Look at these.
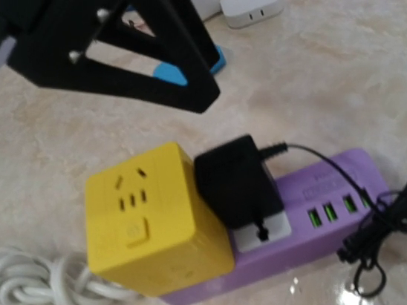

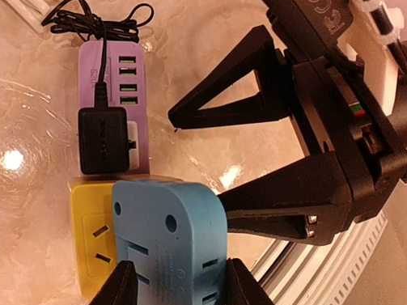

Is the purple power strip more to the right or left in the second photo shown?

Left

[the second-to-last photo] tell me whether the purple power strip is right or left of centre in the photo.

Right

